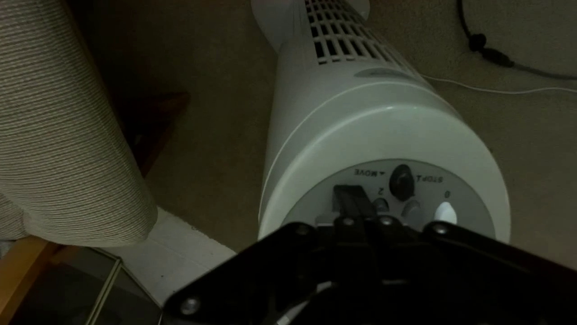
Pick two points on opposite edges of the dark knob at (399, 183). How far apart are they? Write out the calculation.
True span ≈ 1.3 cm
Edge pixels: (389, 183), (414, 183)
Span in pixels = 414 − 389 = 25 px
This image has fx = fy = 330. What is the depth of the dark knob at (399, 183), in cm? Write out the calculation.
Depth = focal length × true span / span in pixels = 330 × 1.3 / 25 = 17.2 cm
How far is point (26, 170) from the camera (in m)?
0.44
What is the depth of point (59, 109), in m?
0.40
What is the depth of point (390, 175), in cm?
17.6
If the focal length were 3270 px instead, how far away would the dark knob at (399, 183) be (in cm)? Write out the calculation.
Depth = focal length × true span / span in pixels = 3270 × 1.3 / 25 = 170.0 cm
